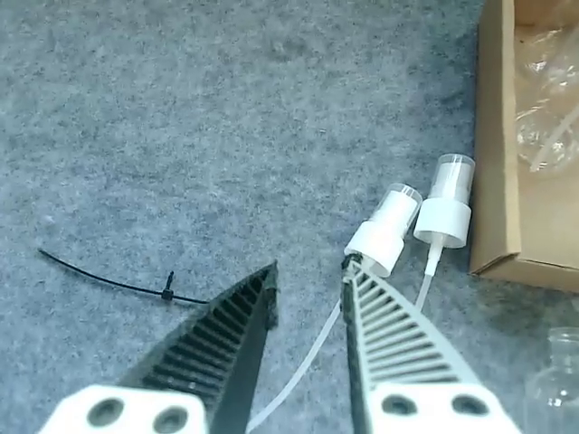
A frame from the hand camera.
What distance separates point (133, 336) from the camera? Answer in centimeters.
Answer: roughly 19.5 cm
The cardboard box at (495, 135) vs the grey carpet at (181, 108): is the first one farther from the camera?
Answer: nope
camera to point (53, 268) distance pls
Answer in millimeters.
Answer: roughly 209 mm
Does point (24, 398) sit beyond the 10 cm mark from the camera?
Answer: yep
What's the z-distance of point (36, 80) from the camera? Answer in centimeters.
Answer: roughly 25.0 cm
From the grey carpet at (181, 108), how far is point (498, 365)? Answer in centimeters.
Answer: roughly 20.5 cm
